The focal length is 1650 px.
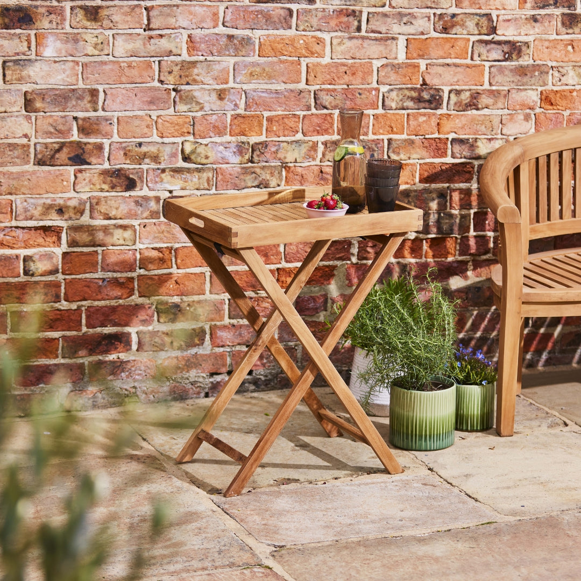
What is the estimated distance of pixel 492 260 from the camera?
682 centimetres

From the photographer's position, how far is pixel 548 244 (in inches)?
273

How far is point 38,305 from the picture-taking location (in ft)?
3.71

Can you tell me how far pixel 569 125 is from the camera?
6.78 meters

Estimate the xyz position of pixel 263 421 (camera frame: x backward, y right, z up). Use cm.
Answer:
(-596, -10, -47)

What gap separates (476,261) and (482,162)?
43cm

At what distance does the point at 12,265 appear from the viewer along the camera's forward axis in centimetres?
577

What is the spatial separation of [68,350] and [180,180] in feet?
2.42

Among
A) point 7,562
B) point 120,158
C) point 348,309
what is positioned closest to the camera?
point 7,562

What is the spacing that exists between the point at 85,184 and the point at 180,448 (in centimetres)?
102

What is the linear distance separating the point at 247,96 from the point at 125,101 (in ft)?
1.59

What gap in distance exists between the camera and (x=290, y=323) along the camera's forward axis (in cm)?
469

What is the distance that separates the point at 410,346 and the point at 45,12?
165cm

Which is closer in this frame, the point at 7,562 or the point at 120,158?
the point at 7,562

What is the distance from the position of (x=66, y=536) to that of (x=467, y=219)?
18.8 feet

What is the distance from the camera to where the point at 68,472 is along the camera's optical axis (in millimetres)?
1488

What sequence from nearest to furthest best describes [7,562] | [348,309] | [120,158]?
[7,562] < [348,309] < [120,158]

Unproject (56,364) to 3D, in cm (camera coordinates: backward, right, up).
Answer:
(-598, -85, -27)

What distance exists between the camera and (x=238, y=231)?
14.5 ft

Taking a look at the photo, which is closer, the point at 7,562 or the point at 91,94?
the point at 7,562

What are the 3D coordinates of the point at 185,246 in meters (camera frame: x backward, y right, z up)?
(-6.11, -0.39, 0.16)

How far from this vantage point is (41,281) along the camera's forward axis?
5.81 meters

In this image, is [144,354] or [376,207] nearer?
[376,207]
